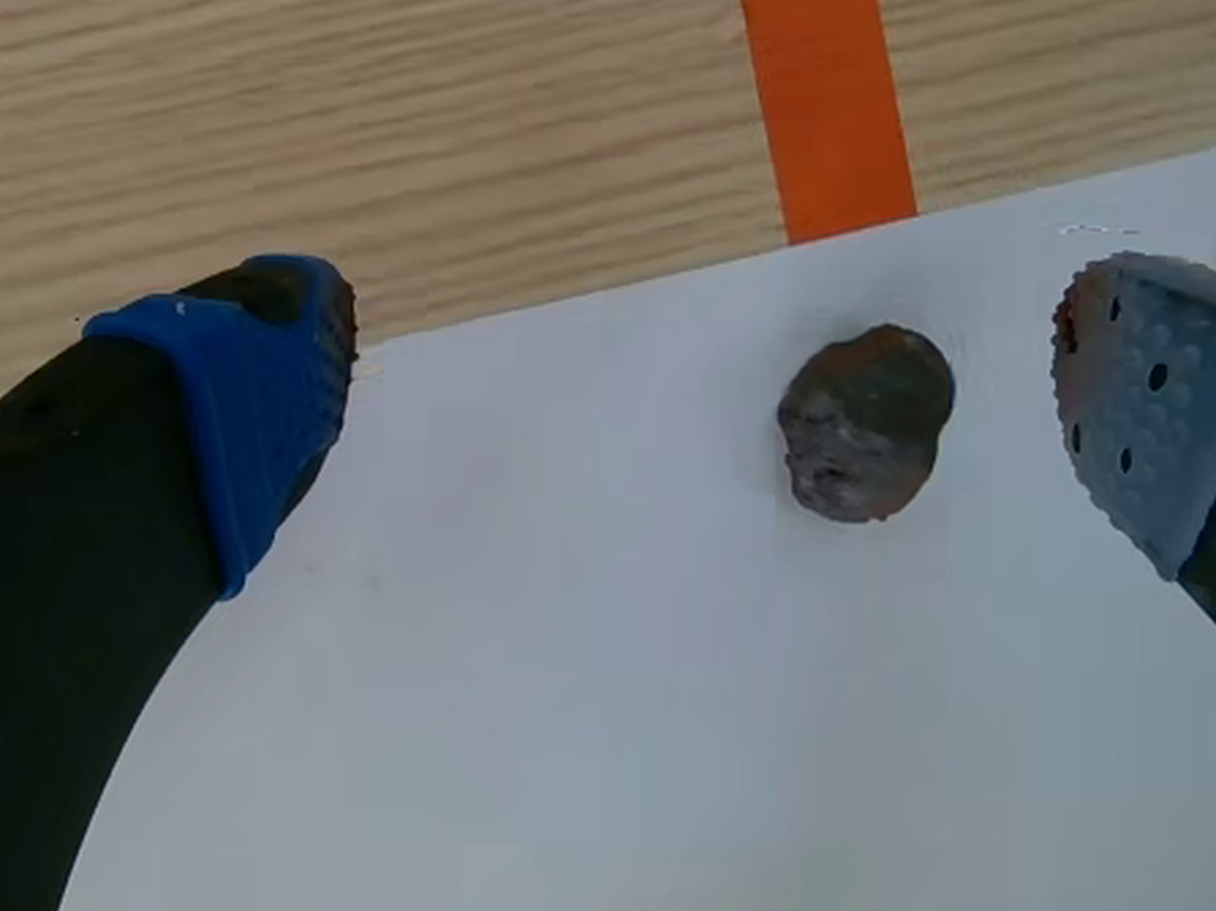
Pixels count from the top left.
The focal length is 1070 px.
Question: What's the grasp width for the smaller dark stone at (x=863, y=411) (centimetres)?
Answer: 2.3 cm.

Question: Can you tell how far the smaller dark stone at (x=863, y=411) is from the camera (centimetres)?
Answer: 15.1 cm.

